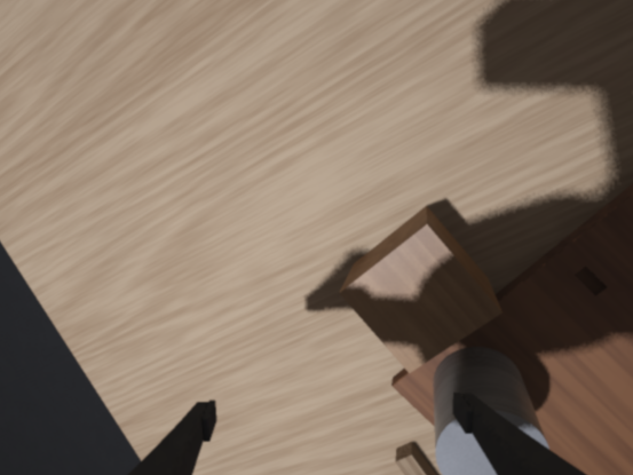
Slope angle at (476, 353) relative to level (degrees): 90
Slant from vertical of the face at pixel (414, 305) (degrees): 90
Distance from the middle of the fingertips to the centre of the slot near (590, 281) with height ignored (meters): 0.105
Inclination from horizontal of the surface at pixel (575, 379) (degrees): 0
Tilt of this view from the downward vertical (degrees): 18
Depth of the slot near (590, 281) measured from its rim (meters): 0.004
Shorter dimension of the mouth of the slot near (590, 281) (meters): 0.006
